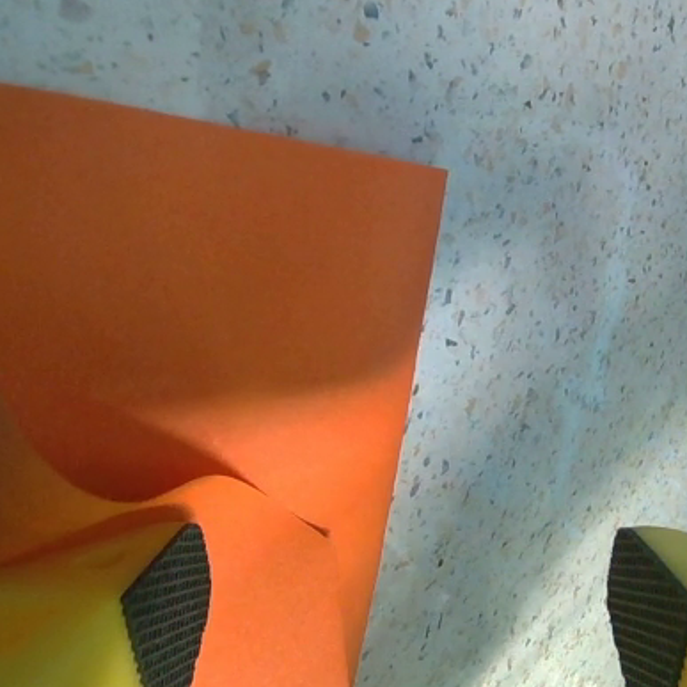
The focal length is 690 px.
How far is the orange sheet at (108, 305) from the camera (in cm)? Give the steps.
Physical span ≈ 4.8 cm
Endpoints: (64, 533), (146, 113)
Span in the image = √((146 − 64)² + (533 − 113)²) = 428 px
Depth = focal length × physical span ÷ span in the image = 690 × 4.8 ÷ 428 = 7.7 cm
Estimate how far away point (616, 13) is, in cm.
15.1
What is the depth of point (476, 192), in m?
0.128
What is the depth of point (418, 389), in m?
0.130
